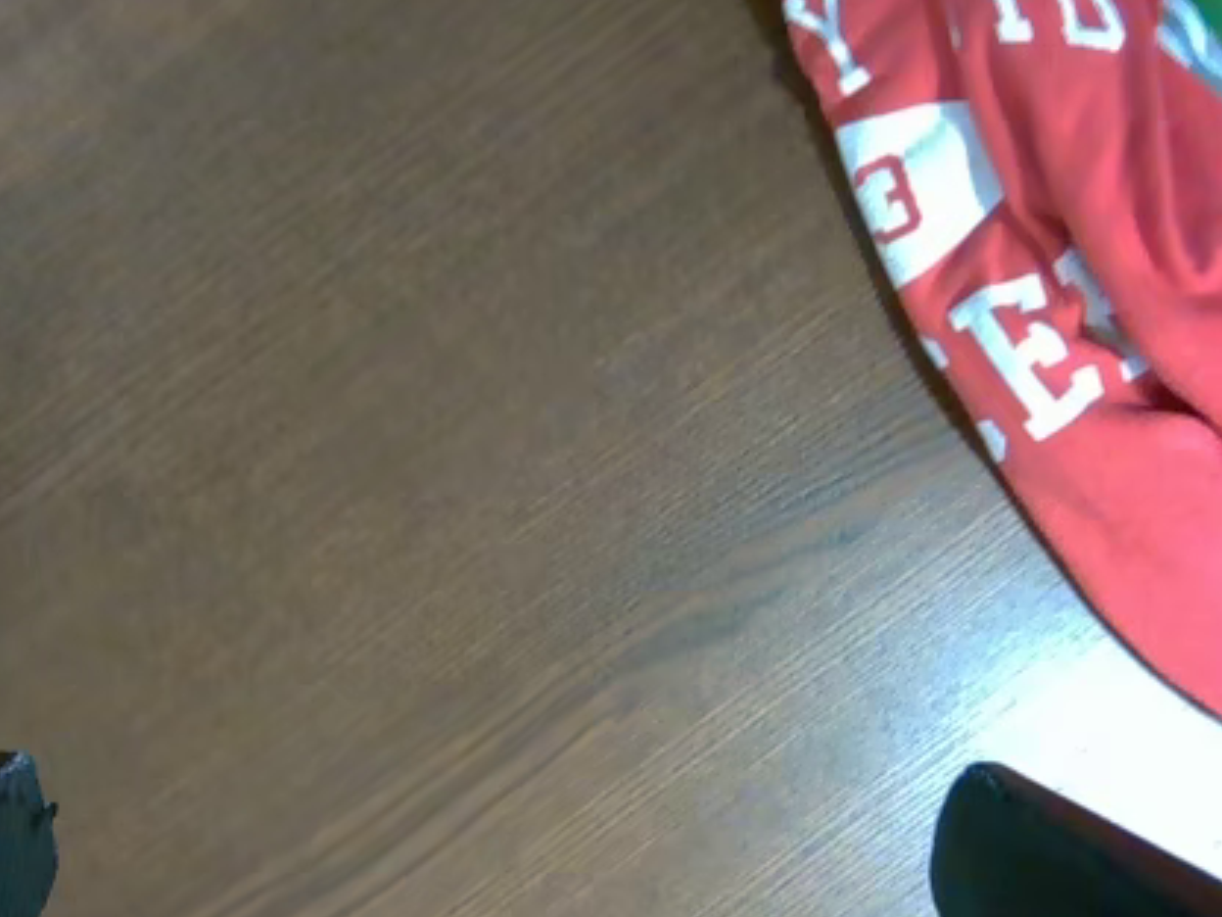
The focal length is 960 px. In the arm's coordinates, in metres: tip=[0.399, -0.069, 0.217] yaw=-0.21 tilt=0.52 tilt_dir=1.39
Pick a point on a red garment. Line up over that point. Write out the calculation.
Red garment: at (1220, 474)
Spot straight below the gripper: (504, 620)
Offset right in the picture ≈ 0.226 m
Offset up in the picture ≈ 0.048 m
Picture right, in the arm's axes = (cos(yaw), sin(yaw)) = (cos(-0.21), sin(-0.21)) = (0.978, -0.208)
Picture up, in the arm's axes = (-sin(yaw), cos(yaw)) = (0.208, 0.978)
Move = offset right × picture right + offset up × picture up = 0.226 × (0.978, -0.208) + 0.048 × (0.208, 0.978) = (0.231, 0.000) m
Target = tip + move = (0.399, -0.069) + (0.231, 0.000) = (0.630, -0.069) m
Length of the move = √(0.231² + 0.000²) = 0.231 m
Lined up before moving (within 0.02 m)? 0.231 ≥ 0.02, so no
